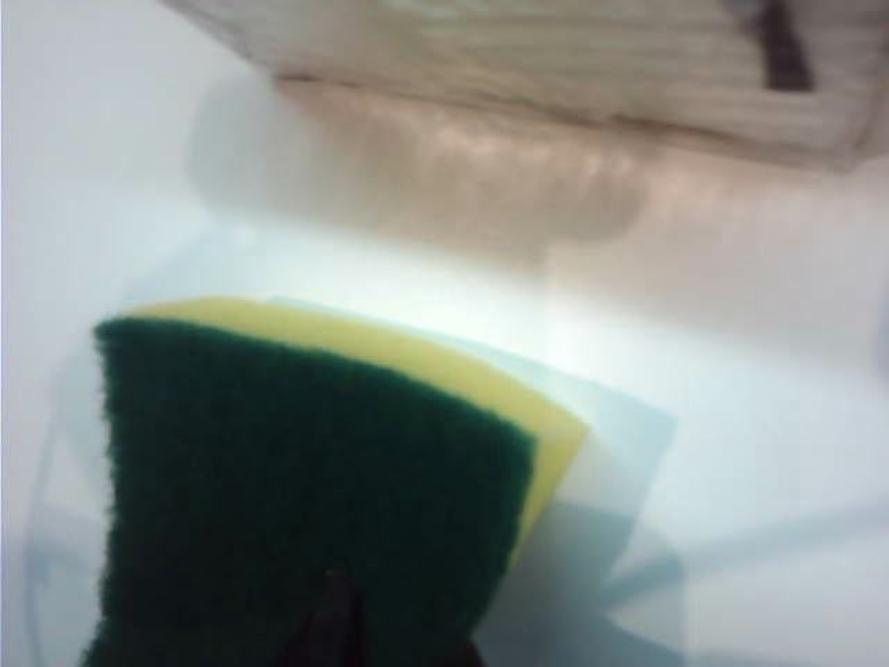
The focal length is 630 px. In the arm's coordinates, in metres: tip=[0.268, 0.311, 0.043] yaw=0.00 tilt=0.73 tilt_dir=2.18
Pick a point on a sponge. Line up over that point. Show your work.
Sponge: at (295, 445)
Where the gripper would land: (411, 567)
Gap right in the image ≈ -0.023 m
Gap up in the image ≈ 0.018 m
Image right, in the arm's axes = (cos(yaw), sin(yaw)) = (cos(0.00), sin(0.00)) = (1.000, 0.000)
Image up, in the arm's axes = (-sin(yaw), cos(yaw)) = (0.000, 1.000)
Move = gap right × image right + gap up × image up = -0.023 × (1.000, 0.000) + 0.018 × (0.000, 1.000) = (-0.023, 0.018) m
Target = tip + move = (0.268, 0.311) + (-0.023, 0.018) = (0.245, 0.329) m
Length of the move = √((-0.023)² + 0.018²) = 0.029 m
Lined up already (within 0.02 m)? 0.029 ≥ 0.02, so no
